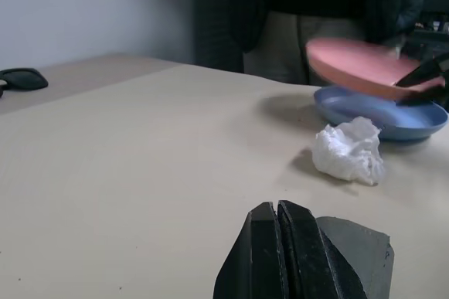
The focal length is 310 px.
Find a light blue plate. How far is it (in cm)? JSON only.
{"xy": [382, 113], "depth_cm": 46.7}
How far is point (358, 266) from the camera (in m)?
0.166
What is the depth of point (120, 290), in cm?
17.5
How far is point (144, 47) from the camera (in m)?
0.836
